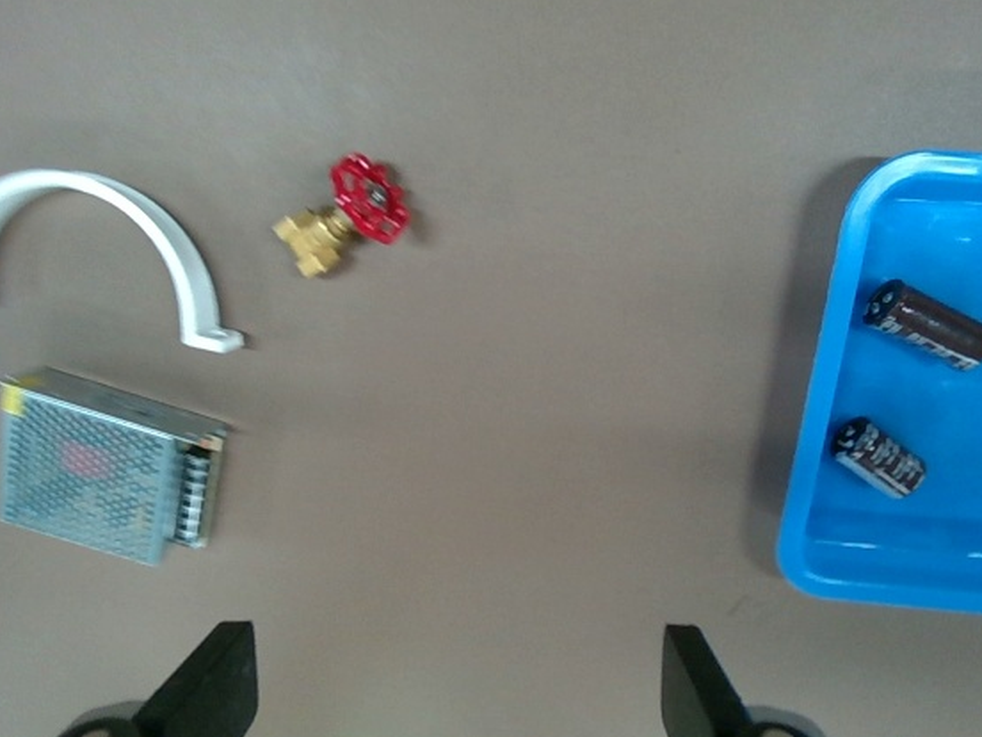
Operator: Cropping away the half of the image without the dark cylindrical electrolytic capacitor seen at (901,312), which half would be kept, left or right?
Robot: right
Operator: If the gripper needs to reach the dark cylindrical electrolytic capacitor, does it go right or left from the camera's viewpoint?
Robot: right
